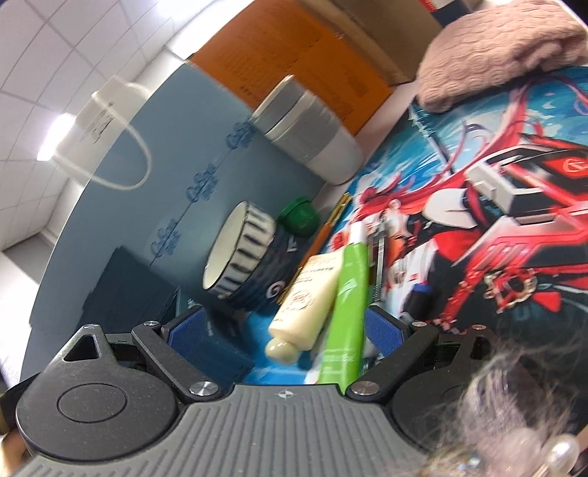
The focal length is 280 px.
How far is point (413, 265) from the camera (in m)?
0.18
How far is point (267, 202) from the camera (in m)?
0.37
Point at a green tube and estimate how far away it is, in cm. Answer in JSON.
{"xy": [344, 350], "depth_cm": 17.2}
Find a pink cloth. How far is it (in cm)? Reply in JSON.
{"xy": [462, 58], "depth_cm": 18.9}
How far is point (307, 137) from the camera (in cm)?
30.5
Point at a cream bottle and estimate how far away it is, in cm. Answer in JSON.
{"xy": [294, 328], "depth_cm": 20.0}
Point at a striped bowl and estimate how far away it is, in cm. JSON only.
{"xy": [246, 236], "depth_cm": 26.5}
